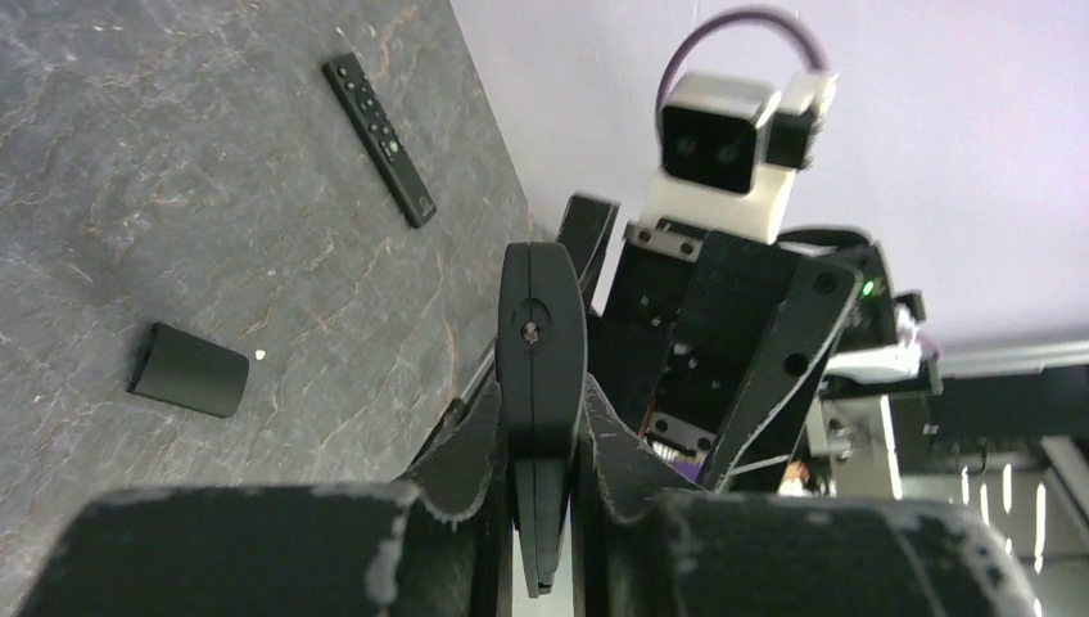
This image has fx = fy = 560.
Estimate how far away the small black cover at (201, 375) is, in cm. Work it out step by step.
Real size ≈ 5.5 cm
Edge pixels: (142, 356), (243, 390)
Size in pixels = √((243 − 142)² + (390 − 356)²) = 107 px
Depth = focal length × real size ÷ size in pixels = 560 × 5.5 ÷ 107 = 28.8 cm
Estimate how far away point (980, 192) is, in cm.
66.4
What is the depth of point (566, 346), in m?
0.09
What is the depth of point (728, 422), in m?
0.19
